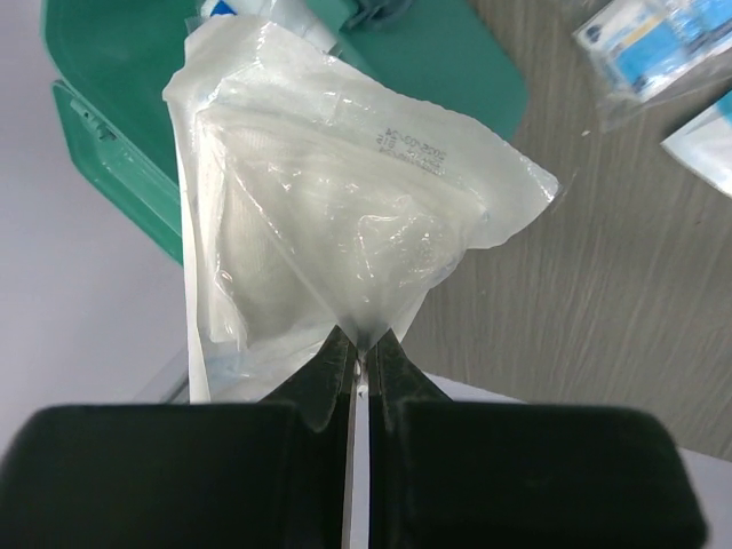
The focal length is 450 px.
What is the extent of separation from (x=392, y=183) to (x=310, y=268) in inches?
1.41

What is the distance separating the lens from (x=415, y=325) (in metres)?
0.456

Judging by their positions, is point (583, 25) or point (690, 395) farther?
point (690, 395)

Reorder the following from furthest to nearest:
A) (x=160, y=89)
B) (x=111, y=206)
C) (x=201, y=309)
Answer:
(x=111, y=206), (x=160, y=89), (x=201, y=309)

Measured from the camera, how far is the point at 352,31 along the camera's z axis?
16.2cm

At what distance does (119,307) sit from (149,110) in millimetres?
312

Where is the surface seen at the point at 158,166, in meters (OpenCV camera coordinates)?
(-0.122, -0.065, 0.262)

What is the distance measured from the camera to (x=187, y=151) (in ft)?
0.442

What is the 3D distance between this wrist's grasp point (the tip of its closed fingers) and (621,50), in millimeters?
194

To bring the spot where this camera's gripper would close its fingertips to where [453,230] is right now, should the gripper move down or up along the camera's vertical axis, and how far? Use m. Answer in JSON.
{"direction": "up", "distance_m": 0.030}

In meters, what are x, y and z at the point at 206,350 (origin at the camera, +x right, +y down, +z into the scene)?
(-0.057, 0.026, 0.158)

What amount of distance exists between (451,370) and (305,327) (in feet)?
1.165

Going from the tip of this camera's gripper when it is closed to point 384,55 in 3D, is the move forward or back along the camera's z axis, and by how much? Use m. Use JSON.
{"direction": "forward", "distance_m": 0.020}

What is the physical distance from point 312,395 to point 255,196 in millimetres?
74

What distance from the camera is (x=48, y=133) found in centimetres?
40.7

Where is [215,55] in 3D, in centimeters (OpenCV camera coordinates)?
(-4.2, -6.1, 12.3)

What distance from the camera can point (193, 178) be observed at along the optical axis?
13.8 cm

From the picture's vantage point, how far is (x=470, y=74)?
20.9 centimetres

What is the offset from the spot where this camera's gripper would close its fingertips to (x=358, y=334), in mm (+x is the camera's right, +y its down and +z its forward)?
(0, -1, -24)

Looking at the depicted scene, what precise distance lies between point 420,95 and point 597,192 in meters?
0.166

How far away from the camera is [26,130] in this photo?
1.284ft

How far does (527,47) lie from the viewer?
24.7 centimetres

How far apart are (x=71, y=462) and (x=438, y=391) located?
0.065m

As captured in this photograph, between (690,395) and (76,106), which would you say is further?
(690,395)

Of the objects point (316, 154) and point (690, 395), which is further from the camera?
point (690, 395)

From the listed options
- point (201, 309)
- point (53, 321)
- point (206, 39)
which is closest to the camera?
point (206, 39)

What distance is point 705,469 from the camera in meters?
0.409
